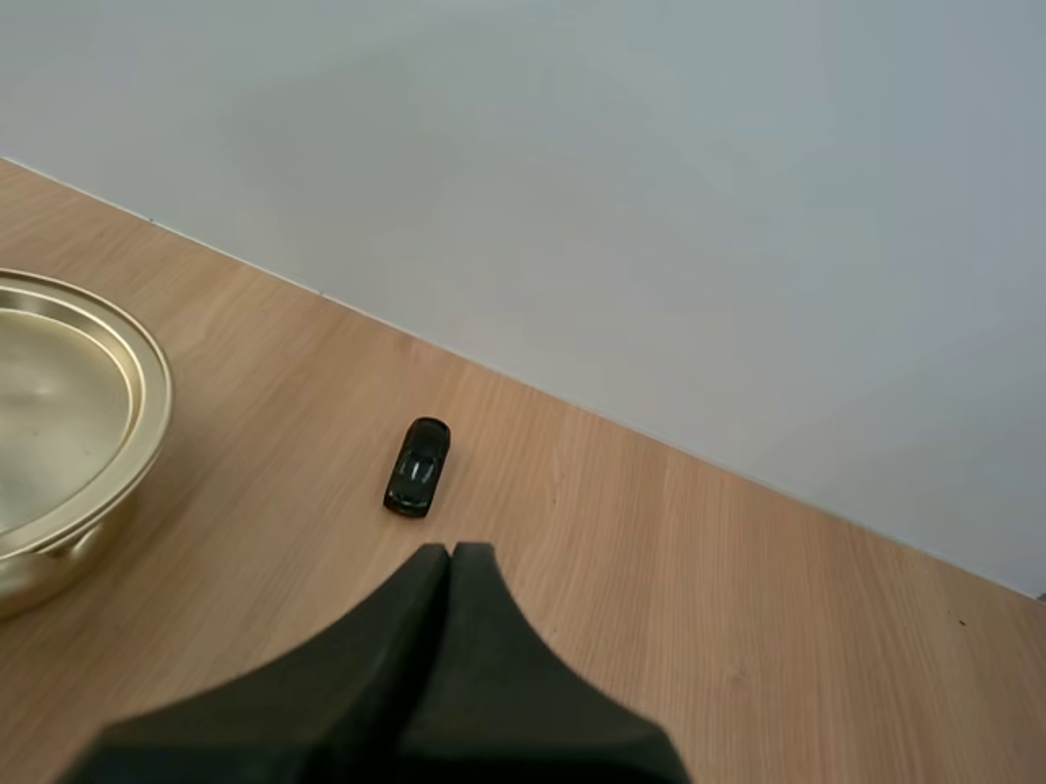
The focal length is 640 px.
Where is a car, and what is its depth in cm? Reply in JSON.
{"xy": [427, 445], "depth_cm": 38.5}
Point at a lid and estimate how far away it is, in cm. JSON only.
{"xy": [85, 376], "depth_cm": 28.3}
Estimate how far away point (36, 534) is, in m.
0.228
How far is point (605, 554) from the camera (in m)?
0.397
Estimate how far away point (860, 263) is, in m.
0.364
